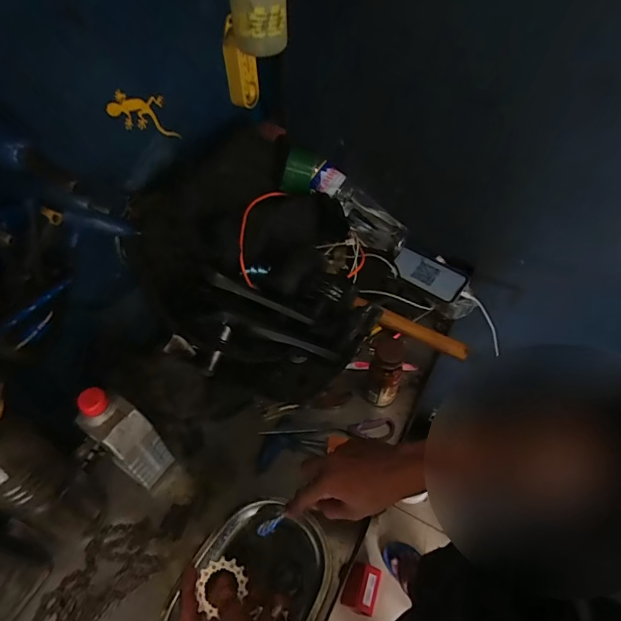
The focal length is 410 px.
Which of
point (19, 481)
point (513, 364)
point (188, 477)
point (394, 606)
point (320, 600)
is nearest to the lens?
point (19, 481)

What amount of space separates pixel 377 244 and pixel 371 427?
0.355 metres

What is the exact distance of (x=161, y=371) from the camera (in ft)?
2.040

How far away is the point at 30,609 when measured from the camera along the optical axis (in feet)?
1.620

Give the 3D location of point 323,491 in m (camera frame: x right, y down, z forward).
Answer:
(0.015, 0.211, 0.482)

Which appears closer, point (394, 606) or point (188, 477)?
point (188, 477)

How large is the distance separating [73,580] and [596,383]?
915 millimetres

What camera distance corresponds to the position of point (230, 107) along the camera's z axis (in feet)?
2.126

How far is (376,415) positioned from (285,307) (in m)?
0.221

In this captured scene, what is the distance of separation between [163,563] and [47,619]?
0.137 meters

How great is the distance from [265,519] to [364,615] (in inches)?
32.33

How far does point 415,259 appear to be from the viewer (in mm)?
801

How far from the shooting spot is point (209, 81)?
1.991 ft

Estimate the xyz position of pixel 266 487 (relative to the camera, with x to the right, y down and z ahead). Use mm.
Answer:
(-61, 245, 570)

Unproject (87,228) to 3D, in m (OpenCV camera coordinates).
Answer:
(-0.238, -0.088, 0.441)

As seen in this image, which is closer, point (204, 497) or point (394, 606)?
point (204, 497)

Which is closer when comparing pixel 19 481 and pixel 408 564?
pixel 19 481

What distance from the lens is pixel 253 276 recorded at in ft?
2.407

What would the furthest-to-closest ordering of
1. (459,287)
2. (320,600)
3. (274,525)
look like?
(459,287) → (274,525) → (320,600)

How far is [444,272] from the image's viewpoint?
30.57 inches

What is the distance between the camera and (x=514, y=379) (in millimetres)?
848

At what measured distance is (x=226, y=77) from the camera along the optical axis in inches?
24.28

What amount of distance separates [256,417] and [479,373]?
491 millimetres
